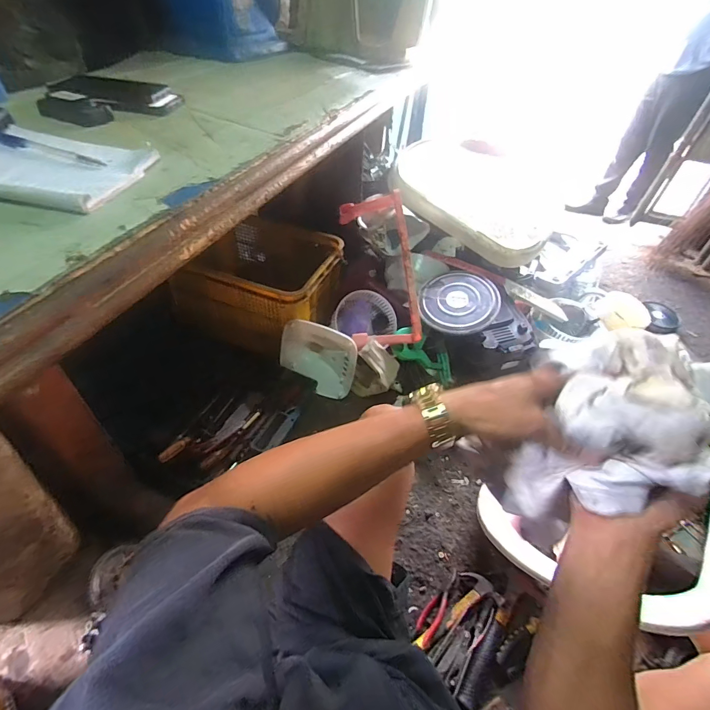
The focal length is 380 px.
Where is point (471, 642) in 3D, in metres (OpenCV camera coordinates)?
(0.239, 0.592, 0.786)

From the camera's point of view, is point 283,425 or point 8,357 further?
point 283,425

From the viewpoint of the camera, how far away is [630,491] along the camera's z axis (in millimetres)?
316

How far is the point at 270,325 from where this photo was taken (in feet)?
3.734

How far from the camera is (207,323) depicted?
109.4 centimetres

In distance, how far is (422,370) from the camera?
1.187 meters

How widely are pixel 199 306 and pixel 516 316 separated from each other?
3.114 ft

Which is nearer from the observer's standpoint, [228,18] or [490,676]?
[490,676]

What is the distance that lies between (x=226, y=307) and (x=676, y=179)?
2.291 m

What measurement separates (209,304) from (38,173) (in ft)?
2.175

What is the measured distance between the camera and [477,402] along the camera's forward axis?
340 millimetres

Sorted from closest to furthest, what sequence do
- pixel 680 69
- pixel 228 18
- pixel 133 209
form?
1. pixel 133 209
2. pixel 228 18
3. pixel 680 69

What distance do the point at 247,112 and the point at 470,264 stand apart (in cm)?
85.7

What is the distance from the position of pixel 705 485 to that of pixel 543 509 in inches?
5.04

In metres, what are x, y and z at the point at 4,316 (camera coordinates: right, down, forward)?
(-0.280, -0.031, 0.306)

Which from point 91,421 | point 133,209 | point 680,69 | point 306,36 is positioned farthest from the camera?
point 680,69

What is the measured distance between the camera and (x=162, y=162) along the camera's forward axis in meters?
0.499

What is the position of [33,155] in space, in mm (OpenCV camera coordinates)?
(-387, -241, 461)

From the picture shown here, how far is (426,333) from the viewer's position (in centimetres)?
118.2

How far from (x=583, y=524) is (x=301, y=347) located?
978 millimetres

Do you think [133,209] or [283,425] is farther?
[283,425]

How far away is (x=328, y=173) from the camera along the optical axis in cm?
116.2

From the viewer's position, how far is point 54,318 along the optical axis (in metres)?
0.324
